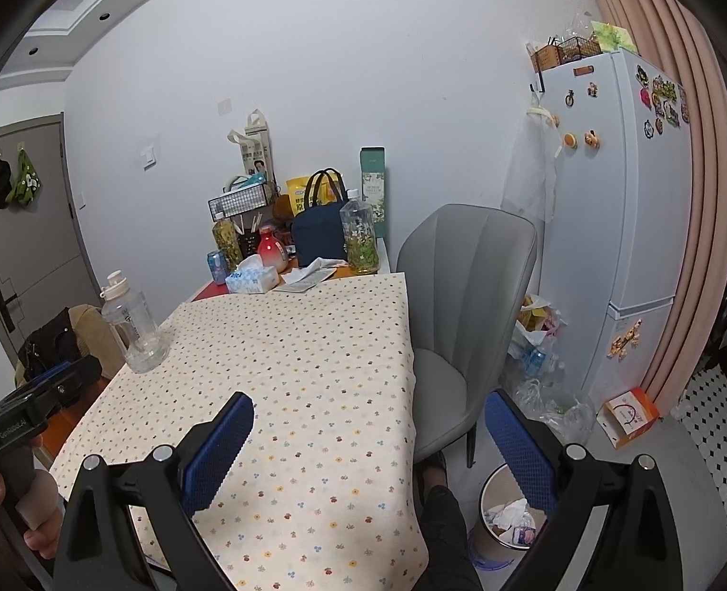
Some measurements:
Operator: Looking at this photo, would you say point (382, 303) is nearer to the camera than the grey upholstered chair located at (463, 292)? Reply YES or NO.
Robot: YES
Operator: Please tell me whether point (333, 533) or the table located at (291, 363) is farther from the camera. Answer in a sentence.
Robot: The table located at (291, 363) is deeper.
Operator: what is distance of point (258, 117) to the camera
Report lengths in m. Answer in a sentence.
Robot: It's 0.967 metres away.
